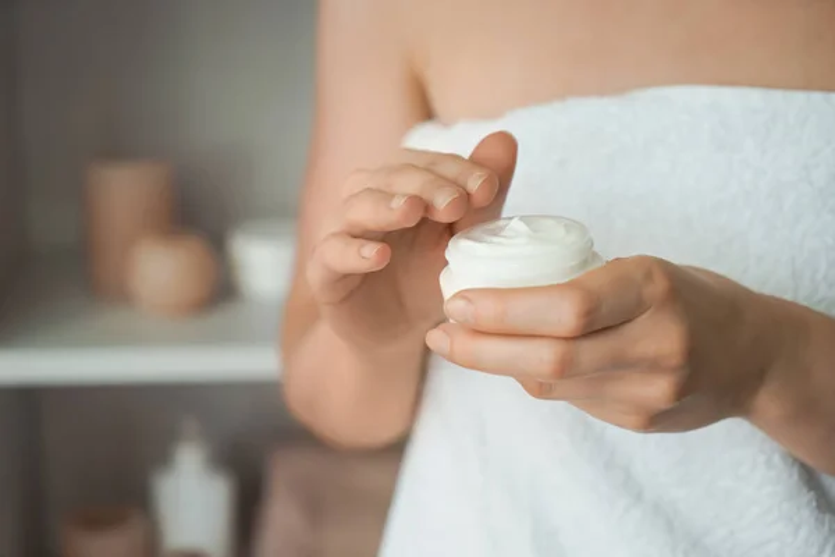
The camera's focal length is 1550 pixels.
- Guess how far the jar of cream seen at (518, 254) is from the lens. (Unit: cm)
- In this image, the depth of the jar of cream seen at (518, 254) is roughly 61.6cm.
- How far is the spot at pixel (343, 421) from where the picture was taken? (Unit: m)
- The distance between the lens and the spot at pixel (343, 421) is 0.884m.
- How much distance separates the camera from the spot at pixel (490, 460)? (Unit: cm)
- Seen from the camera, the spot at pixel (490, 460) lies at a depth of 80.5cm.
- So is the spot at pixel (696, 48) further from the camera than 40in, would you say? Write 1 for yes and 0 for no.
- 0
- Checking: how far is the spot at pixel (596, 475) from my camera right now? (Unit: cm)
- The estimated depth of the spot at pixel (596, 475) from the camera is 77.6cm.
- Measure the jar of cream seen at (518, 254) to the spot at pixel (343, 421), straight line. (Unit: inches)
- A straight line from the jar of cream seen at (518, 254) to the spot at pixel (343, 421) would be 11.6in long.
